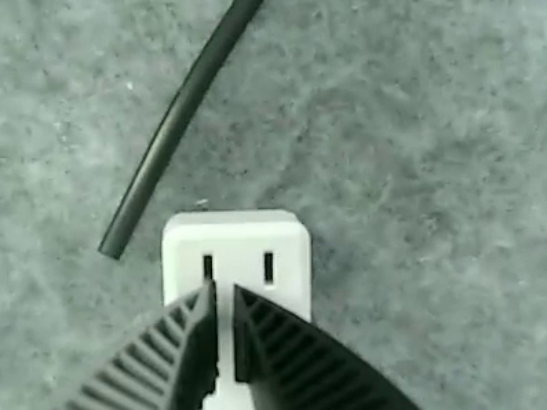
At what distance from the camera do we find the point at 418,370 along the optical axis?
0.153 metres

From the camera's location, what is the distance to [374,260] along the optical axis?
148 mm

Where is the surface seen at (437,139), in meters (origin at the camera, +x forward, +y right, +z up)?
(0.146, 0.039, 0.015)

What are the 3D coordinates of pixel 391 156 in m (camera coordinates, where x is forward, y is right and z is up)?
(0.145, 0.028, 0.011)

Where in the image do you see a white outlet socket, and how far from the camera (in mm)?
(236, 257), 122 mm

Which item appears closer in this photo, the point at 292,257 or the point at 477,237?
the point at 292,257

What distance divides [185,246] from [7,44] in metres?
0.058

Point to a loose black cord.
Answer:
(221, 52)

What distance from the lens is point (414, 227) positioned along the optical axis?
0.485 ft

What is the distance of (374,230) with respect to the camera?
147 mm

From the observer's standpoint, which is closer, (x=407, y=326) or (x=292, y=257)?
(x=292, y=257)

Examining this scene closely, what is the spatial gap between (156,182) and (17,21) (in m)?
0.044

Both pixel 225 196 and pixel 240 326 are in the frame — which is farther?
pixel 225 196

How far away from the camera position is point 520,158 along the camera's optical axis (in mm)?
149

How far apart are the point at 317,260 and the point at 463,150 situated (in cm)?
4.3

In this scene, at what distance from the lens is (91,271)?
140 millimetres

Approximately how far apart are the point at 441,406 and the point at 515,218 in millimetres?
50

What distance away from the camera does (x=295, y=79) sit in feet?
0.458

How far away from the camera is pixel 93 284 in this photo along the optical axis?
0.140 metres
